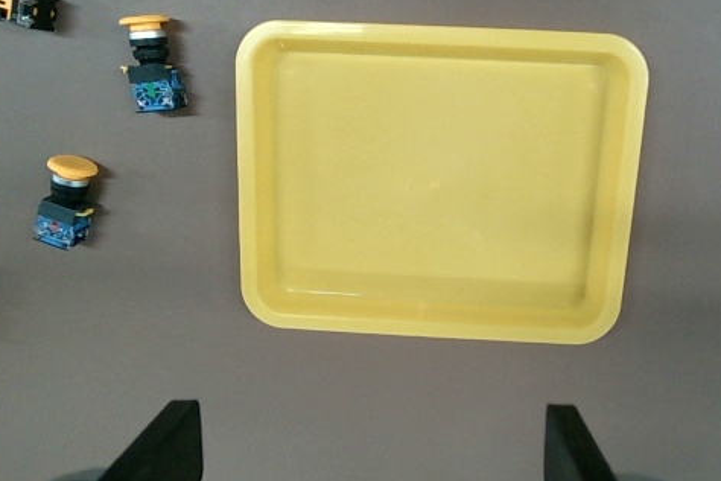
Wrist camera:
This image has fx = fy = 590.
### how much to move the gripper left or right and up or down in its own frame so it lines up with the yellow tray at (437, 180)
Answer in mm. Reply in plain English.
Shift 30 millimeters right and 39 millimeters up.

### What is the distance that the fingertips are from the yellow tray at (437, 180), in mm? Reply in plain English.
The gap is 370 millimeters.

